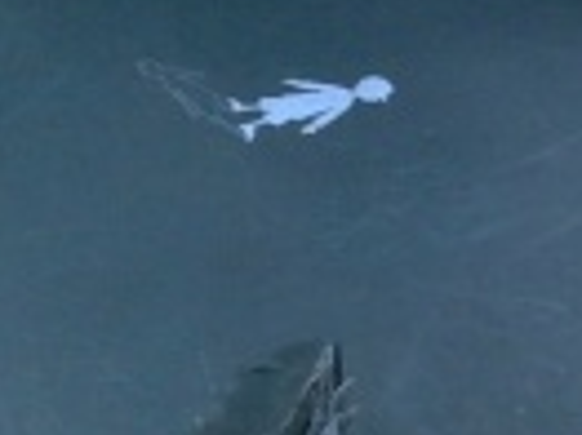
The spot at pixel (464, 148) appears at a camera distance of 15.9 centimetres.
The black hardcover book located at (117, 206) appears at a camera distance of 15.4 centimetres.
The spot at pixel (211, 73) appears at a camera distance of 17.4 centimetres.
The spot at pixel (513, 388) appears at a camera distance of 12.7 centimetres.
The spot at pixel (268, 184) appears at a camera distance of 15.6 centimetres.
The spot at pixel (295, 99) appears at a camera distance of 16.9 centimetres.
